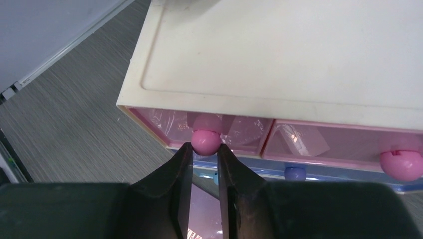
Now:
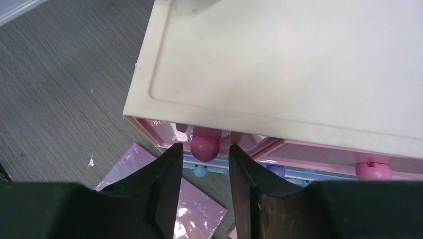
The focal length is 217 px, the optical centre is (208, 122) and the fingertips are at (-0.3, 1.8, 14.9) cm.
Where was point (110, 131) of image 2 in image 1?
[137, 155]
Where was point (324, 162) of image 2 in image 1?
[345, 158]
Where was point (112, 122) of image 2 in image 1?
[139, 146]
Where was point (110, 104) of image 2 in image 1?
[136, 130]
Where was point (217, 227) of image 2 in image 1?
out of view
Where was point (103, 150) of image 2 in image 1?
[132, 175]
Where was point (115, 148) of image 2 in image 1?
[143, 171]
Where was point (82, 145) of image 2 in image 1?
[112, 172]
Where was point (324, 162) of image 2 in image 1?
[345, 157]
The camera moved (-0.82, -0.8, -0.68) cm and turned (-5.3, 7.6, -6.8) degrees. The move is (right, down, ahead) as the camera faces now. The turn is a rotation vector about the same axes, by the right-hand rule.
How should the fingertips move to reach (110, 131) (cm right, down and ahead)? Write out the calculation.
Same point in image 1: (137, 155)
Lens distortion: small
Without the rotation = (137, 155) rotated by (5.3, -7.6, 6.8) degrees = (102, 125)
Shift in x = 102 - 110 = -8 px, too small to triangulate
Depth: about 34.2 cm
Right of the camera: about -15.6 cm
Down from the camera: about 1.4 cm
From the fingertips = (right, down, depth) - fingertips = (-15.6, 1.4, 34.2) - (-0.3, 1.8, 14.9) = (-15.3, -0.4, 19.3) cm
Between the fingers? no
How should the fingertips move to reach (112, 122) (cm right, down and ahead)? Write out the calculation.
Same point in image 1: (139, 146)
Lens distortion: small
Without the rotation = (139, 146) rotated by (5.3, -7.6, 6.8) degrees = (105, 116)
Shift in x = 105 - 112 = -7 px, too small to triangulate
Depth: about 34.7 cm
Right of the camera = (x - centre x) * depth / focal length = (112 - 208) * 34.7 / 217 = -15.4 cm
Down from the camera = (y - centre y) * depth / focal length = (122 - 122) * 34.7 / 217 = 0.0 cm
From the fingertips = (right, down, depth) - fingertips = (-15.4, 0.0, 34.7) - (-0.3, 1.8, 14.9) = (-15.1, -1.8, 19.8) cm
Between the fingers? no
